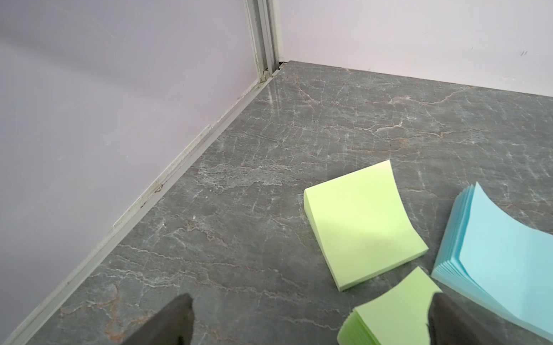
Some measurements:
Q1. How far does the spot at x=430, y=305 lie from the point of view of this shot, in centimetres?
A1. 9 centimetres.

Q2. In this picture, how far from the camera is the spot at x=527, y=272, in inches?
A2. 6 inches.

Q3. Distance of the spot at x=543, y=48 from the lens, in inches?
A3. 11 inches.

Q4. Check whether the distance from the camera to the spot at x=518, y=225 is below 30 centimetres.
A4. Yes.

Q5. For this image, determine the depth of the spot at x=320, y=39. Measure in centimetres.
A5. 42 centimetres.

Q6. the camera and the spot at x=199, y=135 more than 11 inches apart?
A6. Yes.

